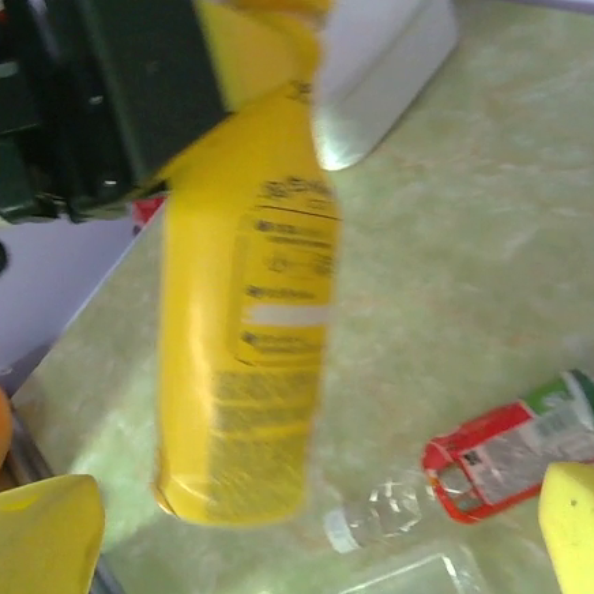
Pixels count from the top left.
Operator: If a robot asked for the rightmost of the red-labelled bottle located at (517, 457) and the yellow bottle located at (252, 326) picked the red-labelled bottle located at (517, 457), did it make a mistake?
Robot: No.
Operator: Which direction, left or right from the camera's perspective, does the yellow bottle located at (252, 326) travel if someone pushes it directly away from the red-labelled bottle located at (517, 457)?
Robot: Left.
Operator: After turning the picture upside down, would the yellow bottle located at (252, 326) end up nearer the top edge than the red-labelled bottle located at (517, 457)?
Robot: No.
